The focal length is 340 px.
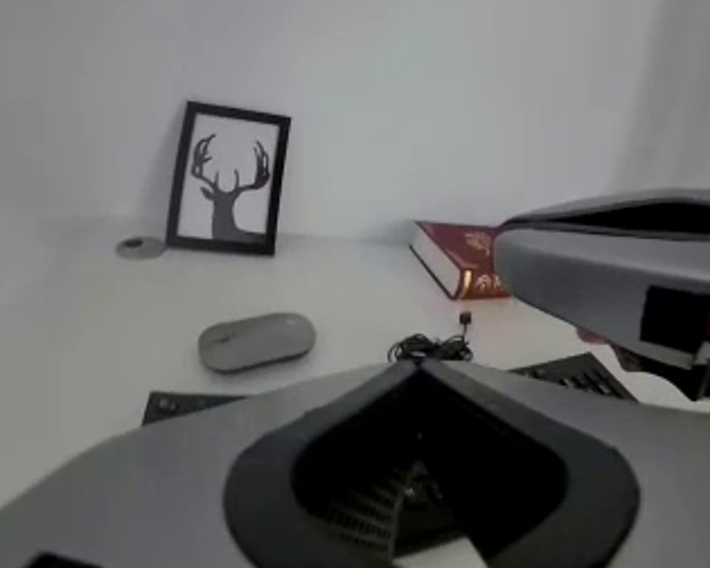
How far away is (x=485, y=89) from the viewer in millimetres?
482

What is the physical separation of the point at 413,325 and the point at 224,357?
210mm

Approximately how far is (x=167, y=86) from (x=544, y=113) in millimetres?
650

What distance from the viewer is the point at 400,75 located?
452mm

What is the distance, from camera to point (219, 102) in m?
0.433

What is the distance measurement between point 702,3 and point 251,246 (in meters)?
1.229

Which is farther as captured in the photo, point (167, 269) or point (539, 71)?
point (539, 71)

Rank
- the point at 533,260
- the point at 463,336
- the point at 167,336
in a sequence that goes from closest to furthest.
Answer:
1. the point at 533,260
2. the point at 167,336
3. the point at 463,336

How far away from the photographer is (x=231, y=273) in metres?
0.434

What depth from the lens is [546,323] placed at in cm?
44.3

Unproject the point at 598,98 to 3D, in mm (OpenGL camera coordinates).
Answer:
(506, 364, -519)

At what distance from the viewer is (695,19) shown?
0.426 meters

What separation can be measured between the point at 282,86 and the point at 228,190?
0.556 feet

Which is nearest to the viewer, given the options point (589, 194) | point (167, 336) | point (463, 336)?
point (167, 336)

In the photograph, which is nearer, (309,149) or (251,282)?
(251,282)

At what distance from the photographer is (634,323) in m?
0.069

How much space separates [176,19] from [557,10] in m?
0.646

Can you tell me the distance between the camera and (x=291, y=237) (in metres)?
0.552

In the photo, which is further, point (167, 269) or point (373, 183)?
point (373, 183)

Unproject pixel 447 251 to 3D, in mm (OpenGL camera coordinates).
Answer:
(136, 45, -490)

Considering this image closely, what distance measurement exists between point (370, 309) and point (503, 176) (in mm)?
381

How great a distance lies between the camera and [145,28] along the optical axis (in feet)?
1.165

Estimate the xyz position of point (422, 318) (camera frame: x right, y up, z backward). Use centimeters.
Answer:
(8.2, -4.5, -42.3)
